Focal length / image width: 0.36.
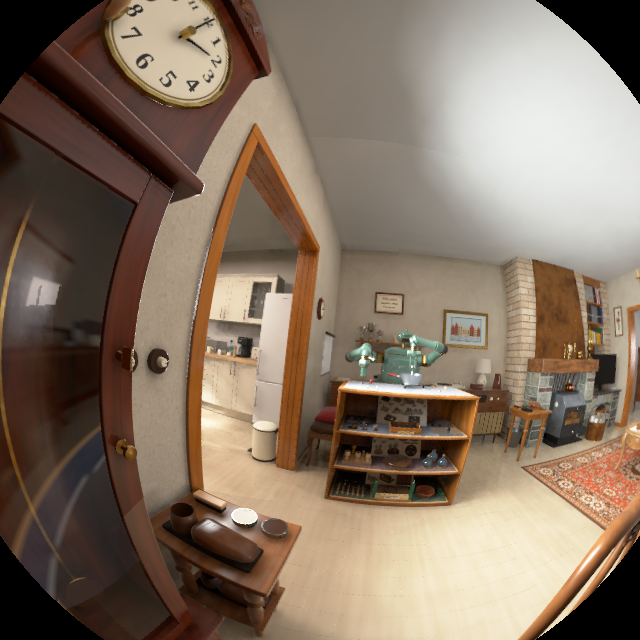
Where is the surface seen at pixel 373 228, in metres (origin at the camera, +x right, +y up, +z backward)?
(0.704, 1.203, -2.843)

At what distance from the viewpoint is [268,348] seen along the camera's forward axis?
292.0 cm

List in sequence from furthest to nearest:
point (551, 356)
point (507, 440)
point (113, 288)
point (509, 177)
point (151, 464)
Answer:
point (551, 356) → point (507, 440) → point (509, 177) → point (151, 464) → point (113, 288)

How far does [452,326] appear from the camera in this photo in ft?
10.148

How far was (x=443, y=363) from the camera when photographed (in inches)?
120.44

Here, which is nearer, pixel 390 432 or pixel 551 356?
pixel 390 432

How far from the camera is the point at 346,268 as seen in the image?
3.565 m

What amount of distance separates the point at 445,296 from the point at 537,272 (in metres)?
1.688

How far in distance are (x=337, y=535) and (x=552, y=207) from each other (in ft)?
11.444

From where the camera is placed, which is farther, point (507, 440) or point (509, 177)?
point (507, 440)

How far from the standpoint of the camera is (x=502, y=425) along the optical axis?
2.311 metres

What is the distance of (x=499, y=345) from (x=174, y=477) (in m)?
4.054

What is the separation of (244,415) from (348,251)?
2.967 meters

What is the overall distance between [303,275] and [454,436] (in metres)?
1.829

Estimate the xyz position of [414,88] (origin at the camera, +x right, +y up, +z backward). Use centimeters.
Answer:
(59.6, 146.0, -85.2)

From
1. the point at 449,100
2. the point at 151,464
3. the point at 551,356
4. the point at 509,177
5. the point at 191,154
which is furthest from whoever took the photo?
the point at 551,356

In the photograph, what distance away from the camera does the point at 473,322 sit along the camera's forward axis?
3.025m

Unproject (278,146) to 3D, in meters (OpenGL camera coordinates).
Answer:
(-0.237, 0.993, -1.059)

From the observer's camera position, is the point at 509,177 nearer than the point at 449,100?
No

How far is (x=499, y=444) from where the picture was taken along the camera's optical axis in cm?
225.3

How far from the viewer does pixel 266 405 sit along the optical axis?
2.819 metres

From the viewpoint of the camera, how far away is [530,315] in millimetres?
2453

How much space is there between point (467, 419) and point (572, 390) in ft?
8.688
